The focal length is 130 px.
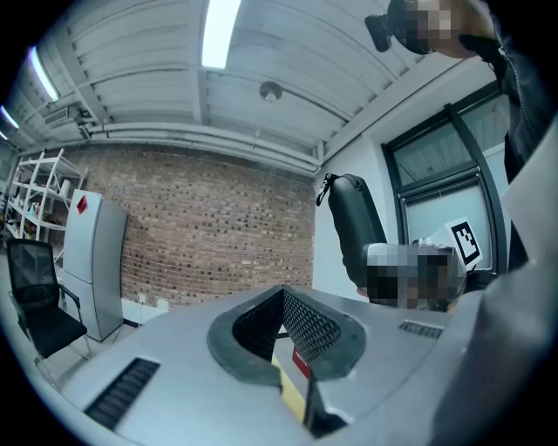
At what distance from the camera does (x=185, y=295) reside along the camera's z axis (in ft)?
4.085

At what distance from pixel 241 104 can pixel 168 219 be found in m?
1.669

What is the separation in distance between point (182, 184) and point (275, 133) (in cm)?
147.8

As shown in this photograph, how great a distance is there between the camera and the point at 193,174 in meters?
1.518

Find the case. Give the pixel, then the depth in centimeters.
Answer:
(354,227), 15.8 centimeters

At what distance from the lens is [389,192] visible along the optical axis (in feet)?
3.638

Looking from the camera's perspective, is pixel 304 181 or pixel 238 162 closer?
pixel 238 162

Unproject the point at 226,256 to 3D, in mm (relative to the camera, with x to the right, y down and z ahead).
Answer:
(-669, 438, 1520)

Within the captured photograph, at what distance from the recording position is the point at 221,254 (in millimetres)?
1504

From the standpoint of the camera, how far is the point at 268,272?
1.674 metres

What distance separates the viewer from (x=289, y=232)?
1884 millimetres

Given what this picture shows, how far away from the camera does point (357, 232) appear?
15.5 cm

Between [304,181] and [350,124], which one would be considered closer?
[350,124]

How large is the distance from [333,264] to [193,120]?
108.56 inches

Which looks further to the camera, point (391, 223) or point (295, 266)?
point (295, 266)

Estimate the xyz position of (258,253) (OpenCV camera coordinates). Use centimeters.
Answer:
(-29.0, 43.0, 167.3)

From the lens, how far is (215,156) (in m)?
1.673

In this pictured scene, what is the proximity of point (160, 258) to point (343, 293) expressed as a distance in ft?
7.148
